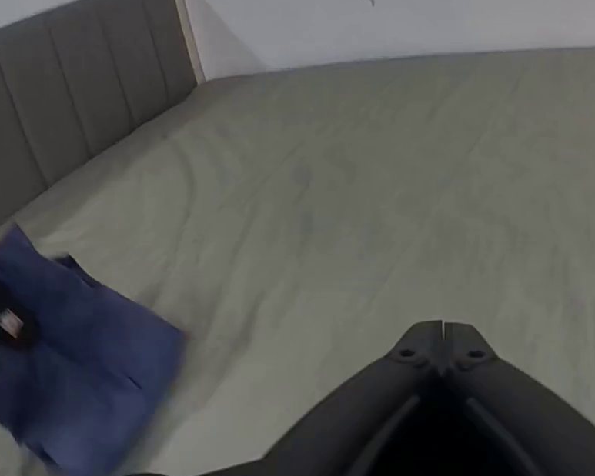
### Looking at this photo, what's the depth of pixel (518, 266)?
37.5 centimetres

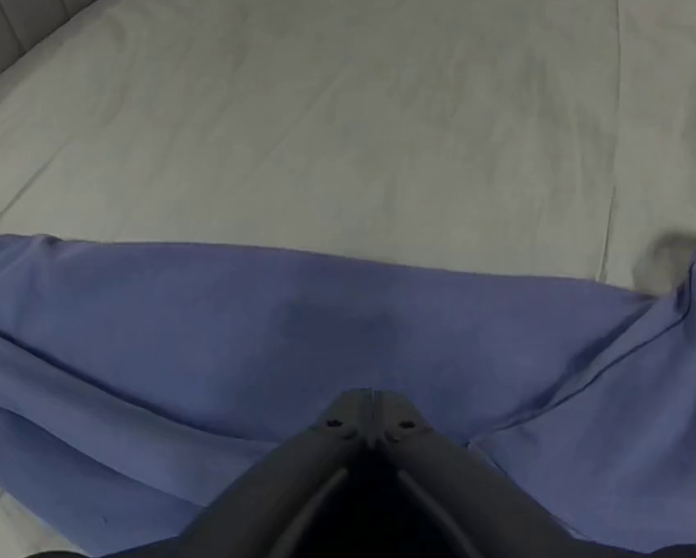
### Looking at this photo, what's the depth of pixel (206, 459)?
17.5 centimetres

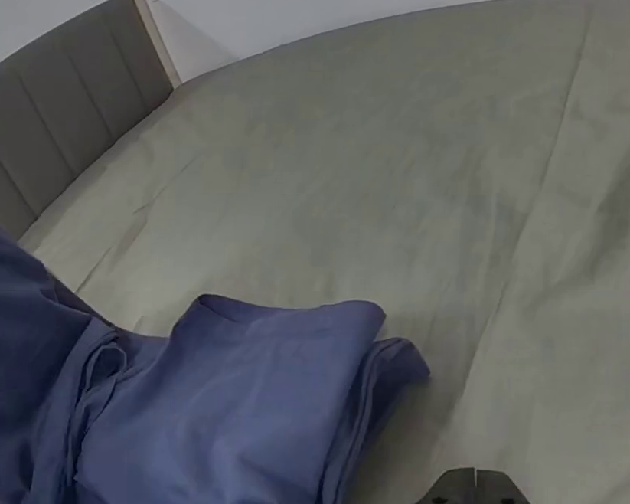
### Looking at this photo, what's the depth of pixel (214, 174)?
55.6 centimetres

